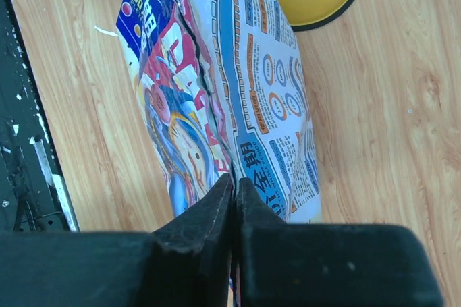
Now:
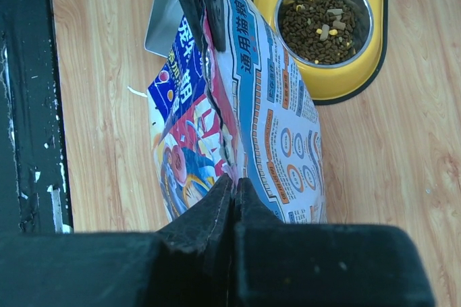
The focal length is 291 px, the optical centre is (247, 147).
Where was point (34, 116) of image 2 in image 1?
out of view
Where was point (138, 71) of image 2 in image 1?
[103, 9]
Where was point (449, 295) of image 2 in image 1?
[427, 206]
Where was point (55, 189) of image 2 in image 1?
[38, 141]
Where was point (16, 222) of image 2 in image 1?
[4, 177]
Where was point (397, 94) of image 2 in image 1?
[379, 13]
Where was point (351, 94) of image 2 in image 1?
[331, 17]
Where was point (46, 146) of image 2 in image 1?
[18, 97]
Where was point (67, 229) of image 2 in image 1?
[58, 179]
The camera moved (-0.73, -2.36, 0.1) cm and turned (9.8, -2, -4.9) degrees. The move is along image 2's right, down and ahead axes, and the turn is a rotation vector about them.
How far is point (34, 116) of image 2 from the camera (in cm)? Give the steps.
Match in image 1: out of view, so can't triangulate
Depth: about 41.7 cm
